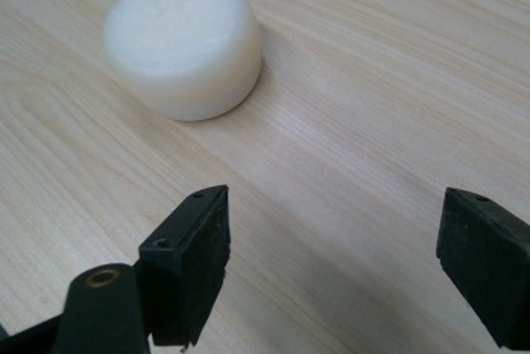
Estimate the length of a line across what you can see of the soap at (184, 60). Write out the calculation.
Actual size ≈ 6.0 cm
Opposite edges: (111, 60), (260, 60)
Size in pixels = 260 - 111 = 149 px
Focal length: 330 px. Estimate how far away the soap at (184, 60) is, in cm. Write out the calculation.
Depth = focal length * actual size / size in pixels = 330 * 6.0 / 149 = 13.3 cm
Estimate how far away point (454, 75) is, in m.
0.158
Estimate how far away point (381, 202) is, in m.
0.138
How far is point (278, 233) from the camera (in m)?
0.136
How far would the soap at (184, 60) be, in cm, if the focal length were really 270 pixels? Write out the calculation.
Depth = focal length * actual size / size in pixels = 270 * 6.0 / 149 = 10.9 cm
